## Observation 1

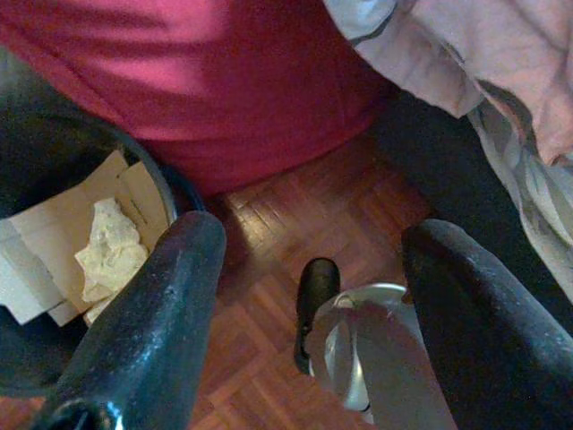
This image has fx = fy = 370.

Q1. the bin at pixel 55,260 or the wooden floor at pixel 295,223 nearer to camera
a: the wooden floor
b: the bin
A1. b

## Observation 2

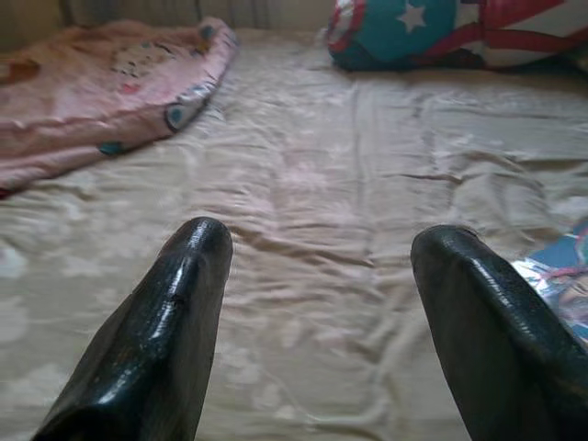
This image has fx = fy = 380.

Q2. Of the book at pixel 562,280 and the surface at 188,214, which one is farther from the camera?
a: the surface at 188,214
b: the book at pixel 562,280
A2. a

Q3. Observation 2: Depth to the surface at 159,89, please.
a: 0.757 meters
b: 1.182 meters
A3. a

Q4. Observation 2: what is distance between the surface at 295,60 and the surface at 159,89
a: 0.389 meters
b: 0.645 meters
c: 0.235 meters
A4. a

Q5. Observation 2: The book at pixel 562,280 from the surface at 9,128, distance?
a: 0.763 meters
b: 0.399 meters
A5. a

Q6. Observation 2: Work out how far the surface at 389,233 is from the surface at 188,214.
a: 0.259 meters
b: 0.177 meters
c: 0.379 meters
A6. a

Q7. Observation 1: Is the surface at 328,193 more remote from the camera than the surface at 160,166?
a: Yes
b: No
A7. a

